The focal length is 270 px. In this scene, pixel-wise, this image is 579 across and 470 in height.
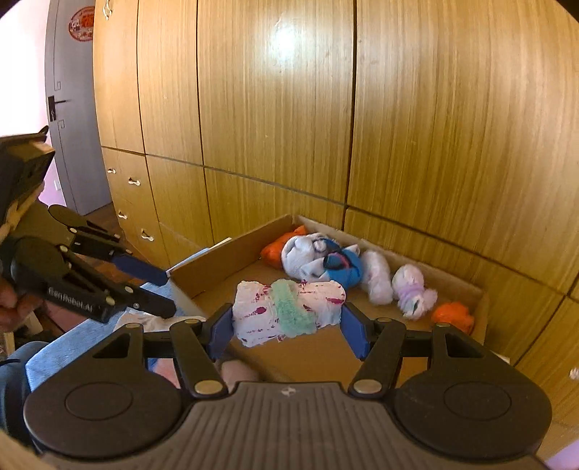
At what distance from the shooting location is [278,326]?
11.2 centimetres

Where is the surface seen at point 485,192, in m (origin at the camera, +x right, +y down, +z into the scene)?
(0.197, -0.058, 0.214)

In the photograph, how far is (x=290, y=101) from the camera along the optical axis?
12.12 inches

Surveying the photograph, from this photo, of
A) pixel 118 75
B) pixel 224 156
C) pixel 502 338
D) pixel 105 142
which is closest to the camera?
pixel 502 338

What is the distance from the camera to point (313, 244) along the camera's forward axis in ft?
0.97

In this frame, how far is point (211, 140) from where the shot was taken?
1.450 feet

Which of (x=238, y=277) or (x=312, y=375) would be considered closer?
(x=312, y=375)

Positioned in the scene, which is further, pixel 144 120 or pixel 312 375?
pixel 144 120

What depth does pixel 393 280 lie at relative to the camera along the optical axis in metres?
0.27

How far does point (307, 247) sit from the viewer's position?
0.949 ft

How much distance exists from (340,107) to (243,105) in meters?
0.16

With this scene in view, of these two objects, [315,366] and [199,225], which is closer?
[315,366]

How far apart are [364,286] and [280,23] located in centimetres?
34.5

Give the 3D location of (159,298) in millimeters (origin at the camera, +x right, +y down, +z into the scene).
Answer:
(-88, 33, 170)

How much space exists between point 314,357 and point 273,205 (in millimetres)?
250

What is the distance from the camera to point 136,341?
2.81 inches

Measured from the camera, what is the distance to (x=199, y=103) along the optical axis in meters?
0.42

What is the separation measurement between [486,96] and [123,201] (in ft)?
3.91

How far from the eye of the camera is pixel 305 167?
34.2 cm

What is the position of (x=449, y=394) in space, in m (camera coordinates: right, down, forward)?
(0.039, 0.035, 0.050)

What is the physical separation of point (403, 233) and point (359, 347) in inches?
9.21

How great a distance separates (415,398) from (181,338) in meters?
0.07

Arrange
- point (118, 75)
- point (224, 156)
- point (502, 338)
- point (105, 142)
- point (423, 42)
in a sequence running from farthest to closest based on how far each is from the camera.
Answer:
point (105, 142) → point (118, 75) → point (224, 156) → point (502, 338) → point (423, 42)
